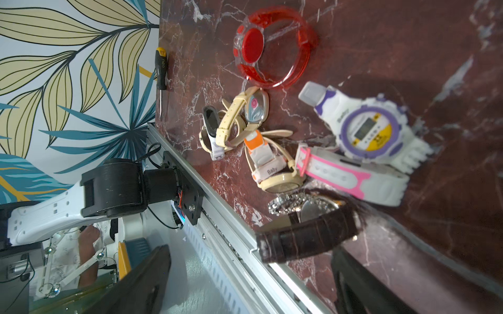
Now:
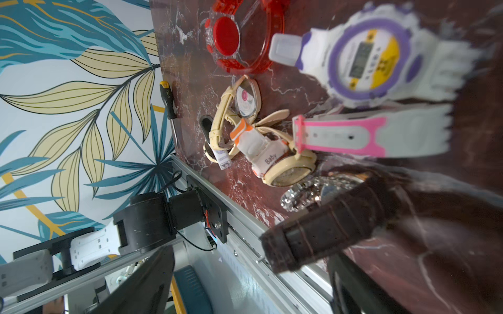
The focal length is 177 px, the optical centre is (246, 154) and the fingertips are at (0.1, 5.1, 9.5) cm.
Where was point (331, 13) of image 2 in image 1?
[348, 73]
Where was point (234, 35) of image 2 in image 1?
[259, 47]
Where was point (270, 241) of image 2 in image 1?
[267, 239]
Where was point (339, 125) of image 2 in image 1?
[337, 168]
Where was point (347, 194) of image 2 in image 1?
[328, 215]
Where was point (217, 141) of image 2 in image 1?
[224, 139]
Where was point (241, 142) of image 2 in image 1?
[255, 153]
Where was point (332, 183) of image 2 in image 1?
[315, 201]
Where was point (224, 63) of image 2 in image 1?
[244, 69]
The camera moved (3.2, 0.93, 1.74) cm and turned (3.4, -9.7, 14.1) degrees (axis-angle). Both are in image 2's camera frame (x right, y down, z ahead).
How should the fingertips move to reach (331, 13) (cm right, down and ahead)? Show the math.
In image 1: (348, 73)
Lens distortion: small, but non-square pixels can throw off triangulation
Depth ≈ 10.5 cm
Right of the camera ≈ 5.0 cm
Down from the camera ≈ -7.8 cm
Offset = (right, down, depth) - fingertips = (5.0, -7.8, 10.5) - (0.1, 5.1, 9.5) = (4.9, -12.9, 1.0) cm
Between the fingers? no
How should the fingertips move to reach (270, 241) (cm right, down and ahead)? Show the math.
In image 1: (267, 239)
Lens distortion: small
Without the rotation = (267, 239) rotated by (-3.4, 9.7, -14.1) degrees = (323, 244)
Parallax in x = 323 - 270 = 53 px
Pixels from centre = 323 - 246 = 77 px
Depth = (focal length * move right - pixels from centre * move ahead) / parallax = (177 * 3.2 - 77 * 1.74) / 53 = (566.4 - 133.98) / 53 = 432.42 / 53 = 8.2 cm
Right of the camera ≈ 1.1 cm
Down from the camera ≈ 3.8 cm
Offset = (right, down, depth) - fingertips = (1.1, 3.8, 8.2) - (0.1, 5.1, 9.5) = (1.0, -1.3, -1.3) cm
Between the fingers? maybe
